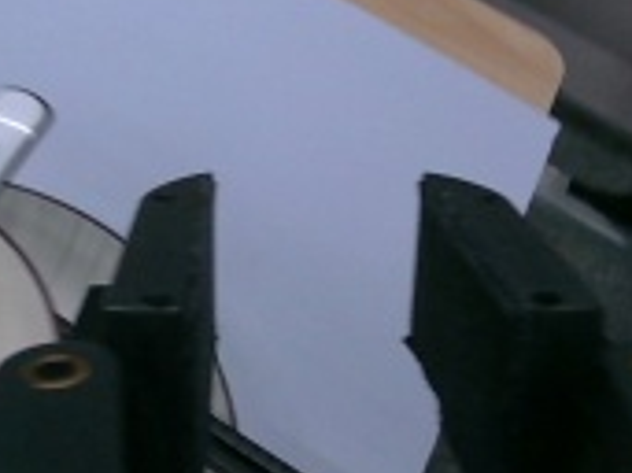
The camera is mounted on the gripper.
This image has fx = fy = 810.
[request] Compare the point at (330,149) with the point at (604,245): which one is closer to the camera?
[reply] the point at (330,149)
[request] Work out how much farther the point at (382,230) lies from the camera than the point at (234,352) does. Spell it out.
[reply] fifty-two millimetres
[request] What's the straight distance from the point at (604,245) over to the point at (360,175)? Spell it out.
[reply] one thousand forty-three millimetres
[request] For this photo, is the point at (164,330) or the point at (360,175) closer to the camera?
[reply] the point at (164,330)
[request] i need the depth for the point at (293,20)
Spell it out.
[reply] three hundred eighty-three millimetres
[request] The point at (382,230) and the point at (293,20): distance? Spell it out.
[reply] one hundred twenty-three millimetres
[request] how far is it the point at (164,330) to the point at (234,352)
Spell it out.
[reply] two hundred millimetres
